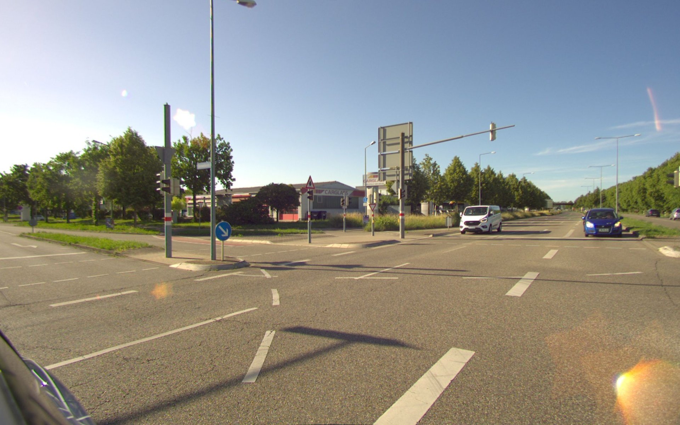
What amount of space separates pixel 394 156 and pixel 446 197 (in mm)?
28464

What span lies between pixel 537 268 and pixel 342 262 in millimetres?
5585

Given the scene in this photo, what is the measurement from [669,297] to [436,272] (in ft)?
14.4

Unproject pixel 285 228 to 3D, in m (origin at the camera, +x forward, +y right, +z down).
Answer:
(35.51, -4.92, 1.67)

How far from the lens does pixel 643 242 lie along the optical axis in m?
16.2

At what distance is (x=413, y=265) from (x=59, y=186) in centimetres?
5366

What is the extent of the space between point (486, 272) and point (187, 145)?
41122 millimetres

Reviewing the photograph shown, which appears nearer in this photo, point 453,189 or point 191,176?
point 191,176

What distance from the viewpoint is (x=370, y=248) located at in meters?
16.3

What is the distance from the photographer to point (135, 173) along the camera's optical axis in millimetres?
34614

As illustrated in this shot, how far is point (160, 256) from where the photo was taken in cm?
1383

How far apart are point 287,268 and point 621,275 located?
334 inches

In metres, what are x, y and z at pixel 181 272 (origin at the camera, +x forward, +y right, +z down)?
(10.24, -4.45, 1.73)

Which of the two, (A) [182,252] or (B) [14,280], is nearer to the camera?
(B) [14,280]

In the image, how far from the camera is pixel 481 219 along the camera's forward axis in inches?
924

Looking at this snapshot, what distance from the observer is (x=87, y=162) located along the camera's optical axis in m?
40.0

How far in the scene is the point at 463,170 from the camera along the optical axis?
56.8 metres

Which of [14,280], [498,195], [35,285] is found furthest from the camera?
[498,195]

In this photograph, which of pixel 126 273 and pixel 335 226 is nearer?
pixel 126 273

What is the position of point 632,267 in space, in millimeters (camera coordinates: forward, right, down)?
(9275, 7805, 1445)

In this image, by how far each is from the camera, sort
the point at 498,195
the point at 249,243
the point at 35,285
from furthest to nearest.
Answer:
the point at 498,195, the point at 249,243, the point at 35,285

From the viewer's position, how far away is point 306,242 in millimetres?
21178

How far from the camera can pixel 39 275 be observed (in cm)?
995
